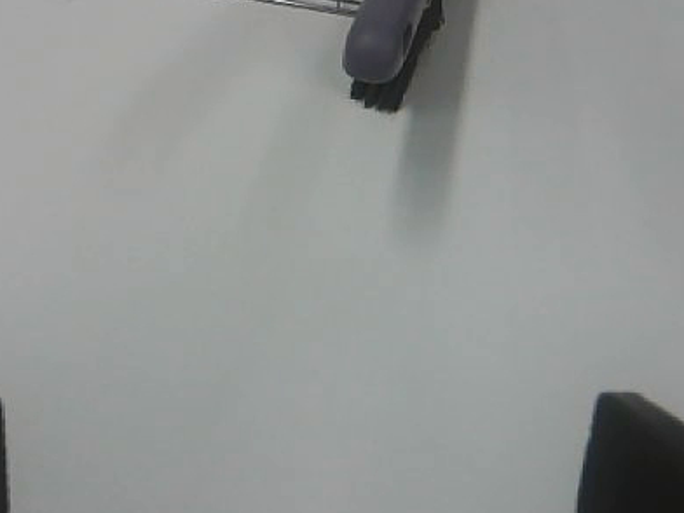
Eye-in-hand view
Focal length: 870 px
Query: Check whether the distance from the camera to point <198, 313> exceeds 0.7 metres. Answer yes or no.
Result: No.
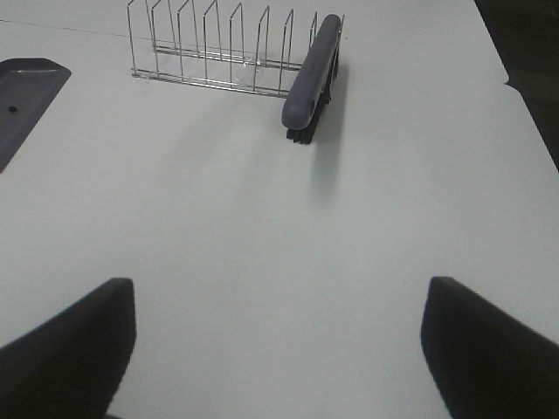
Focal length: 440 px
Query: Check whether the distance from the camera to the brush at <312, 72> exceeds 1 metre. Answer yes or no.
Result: No.
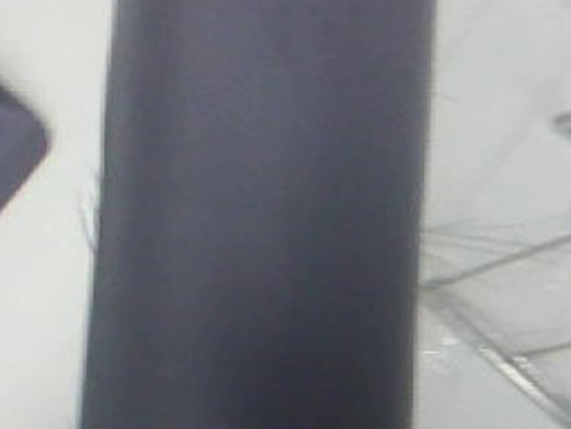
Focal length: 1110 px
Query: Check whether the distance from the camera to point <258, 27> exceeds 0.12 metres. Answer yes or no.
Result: No.
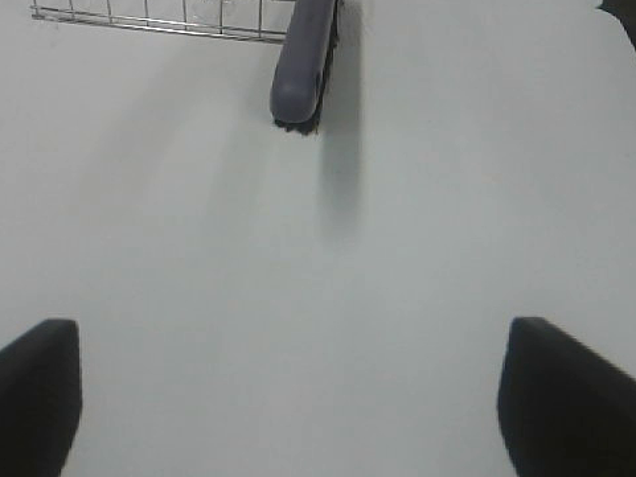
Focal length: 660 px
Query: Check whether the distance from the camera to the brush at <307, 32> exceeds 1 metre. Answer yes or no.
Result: No.
